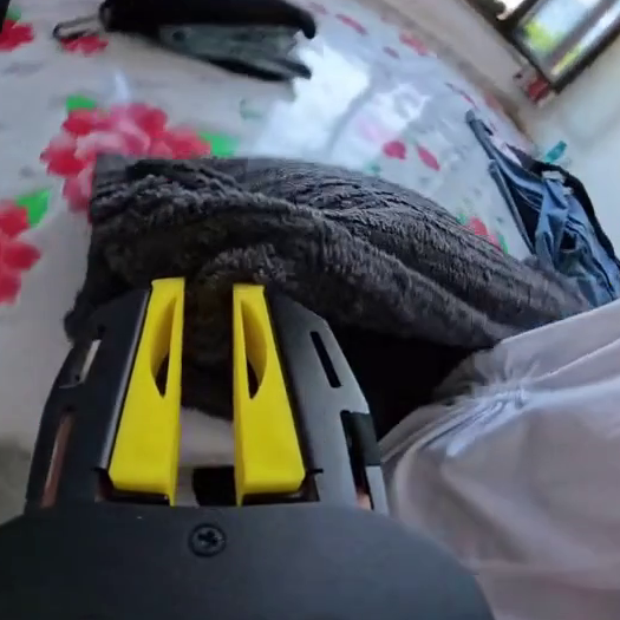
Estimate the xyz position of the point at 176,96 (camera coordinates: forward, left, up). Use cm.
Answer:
(36.5, 16.5, 29.1)

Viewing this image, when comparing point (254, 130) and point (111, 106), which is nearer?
point (111, 106)

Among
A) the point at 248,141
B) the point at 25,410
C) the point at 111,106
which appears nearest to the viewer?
the point at 25,410

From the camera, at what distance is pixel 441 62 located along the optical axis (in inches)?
56.47

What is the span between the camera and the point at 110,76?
1.037 feet

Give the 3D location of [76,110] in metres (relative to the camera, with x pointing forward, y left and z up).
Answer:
(0.274, 0.260, 0.237)

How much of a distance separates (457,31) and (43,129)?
2.208 metres

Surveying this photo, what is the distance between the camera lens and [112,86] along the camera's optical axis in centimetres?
31.3

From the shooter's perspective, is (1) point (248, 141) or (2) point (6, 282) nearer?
(2) point (6, 282)

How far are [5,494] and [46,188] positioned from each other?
948 mm

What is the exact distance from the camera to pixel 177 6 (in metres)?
0.339

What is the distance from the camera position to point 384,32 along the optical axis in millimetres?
1109

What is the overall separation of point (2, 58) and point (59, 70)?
0.321 feet

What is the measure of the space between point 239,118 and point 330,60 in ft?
1.473

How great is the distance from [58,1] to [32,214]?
1.668ft

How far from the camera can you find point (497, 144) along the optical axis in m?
1.108

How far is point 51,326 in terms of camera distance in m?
0.206

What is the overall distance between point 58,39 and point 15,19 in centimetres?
12.0

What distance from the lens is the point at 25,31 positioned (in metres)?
0.255

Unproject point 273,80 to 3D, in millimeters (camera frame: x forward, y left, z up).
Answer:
(501, 42, 400)

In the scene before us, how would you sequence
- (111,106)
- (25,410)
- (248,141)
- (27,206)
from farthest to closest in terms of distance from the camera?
(248,141) → (111,106) → (27,206) → (25,410)

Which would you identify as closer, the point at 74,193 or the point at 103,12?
the point at 74,193

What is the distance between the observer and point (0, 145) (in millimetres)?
212
